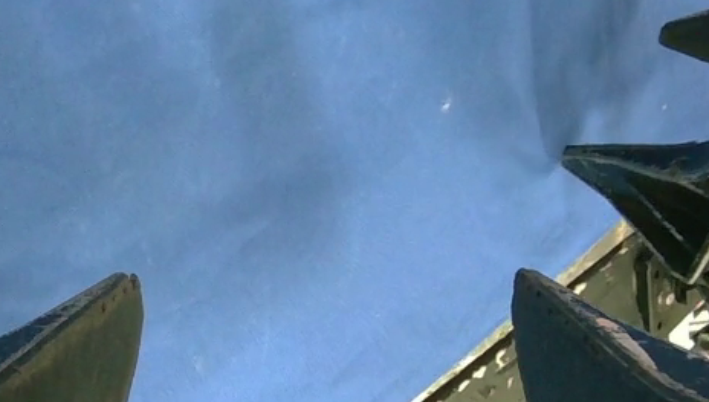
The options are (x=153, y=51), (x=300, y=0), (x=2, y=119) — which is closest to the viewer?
(x=2, y=119)

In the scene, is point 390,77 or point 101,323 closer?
point 101,323

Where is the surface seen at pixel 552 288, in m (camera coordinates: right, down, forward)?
(0.038, 0.017, 0.128)

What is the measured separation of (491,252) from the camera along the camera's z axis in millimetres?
317

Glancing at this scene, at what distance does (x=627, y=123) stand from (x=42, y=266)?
0.313 metres

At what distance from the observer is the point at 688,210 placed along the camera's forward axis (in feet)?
0.904

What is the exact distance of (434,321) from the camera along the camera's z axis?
0.982 ft

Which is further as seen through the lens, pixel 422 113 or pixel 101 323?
pixel 422 113

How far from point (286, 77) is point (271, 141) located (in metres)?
0.023

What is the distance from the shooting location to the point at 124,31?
190 millimetres

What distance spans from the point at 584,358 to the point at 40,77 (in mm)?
154

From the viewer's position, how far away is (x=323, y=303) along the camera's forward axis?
0.839 ft

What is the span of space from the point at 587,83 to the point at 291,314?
7.88 inches

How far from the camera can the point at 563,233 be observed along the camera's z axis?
35.4 cm

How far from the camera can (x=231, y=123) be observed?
0.218 metres

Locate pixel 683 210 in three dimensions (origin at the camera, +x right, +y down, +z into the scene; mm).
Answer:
(136, 4, 277)

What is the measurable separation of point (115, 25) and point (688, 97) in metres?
0.357

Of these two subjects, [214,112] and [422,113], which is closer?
[214,112]

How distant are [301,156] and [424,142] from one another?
61 millimetres

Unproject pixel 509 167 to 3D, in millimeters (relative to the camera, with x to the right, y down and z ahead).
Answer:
(73, -16, 314)

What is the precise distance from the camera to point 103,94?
0.623 ft

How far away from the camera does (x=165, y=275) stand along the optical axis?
0.696 ft

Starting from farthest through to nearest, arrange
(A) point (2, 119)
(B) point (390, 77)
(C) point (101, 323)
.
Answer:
1. (B) point (390, 77)
2. (A) point (2, 119)
3. (C) point (101, 323)
